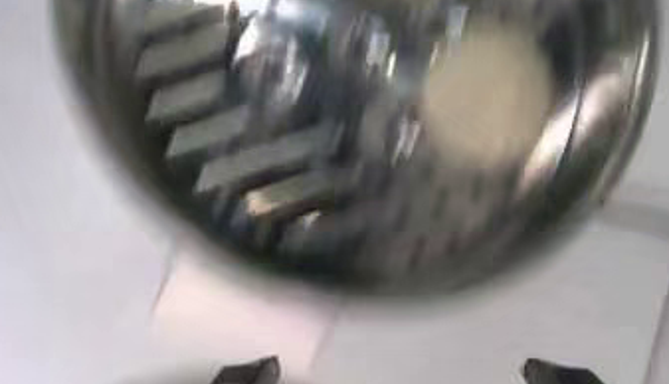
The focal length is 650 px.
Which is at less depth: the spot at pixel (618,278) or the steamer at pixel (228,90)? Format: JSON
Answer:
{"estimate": "steamer at pixel (228,90)"}
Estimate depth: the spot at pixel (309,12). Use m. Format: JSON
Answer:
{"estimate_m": 0.378}
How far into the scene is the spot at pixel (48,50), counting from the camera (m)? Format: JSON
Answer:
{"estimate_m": 0.504}
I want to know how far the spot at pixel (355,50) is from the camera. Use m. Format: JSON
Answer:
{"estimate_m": 0.380}
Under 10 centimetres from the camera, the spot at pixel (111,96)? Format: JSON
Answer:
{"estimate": false}
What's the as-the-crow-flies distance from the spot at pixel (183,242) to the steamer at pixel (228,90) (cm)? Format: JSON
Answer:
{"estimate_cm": 10.6}
